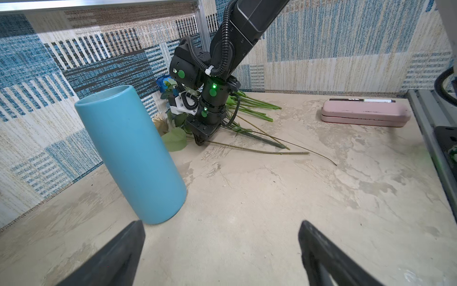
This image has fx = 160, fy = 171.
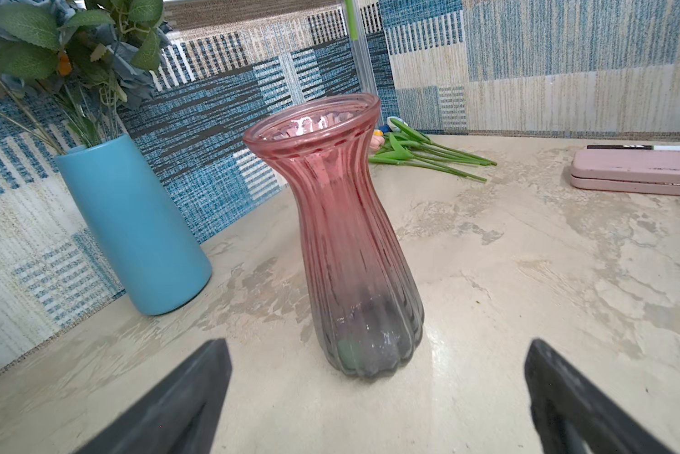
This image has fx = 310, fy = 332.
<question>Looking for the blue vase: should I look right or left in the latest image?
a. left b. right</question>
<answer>a</answer>
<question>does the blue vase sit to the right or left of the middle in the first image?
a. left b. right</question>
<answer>a</answer>
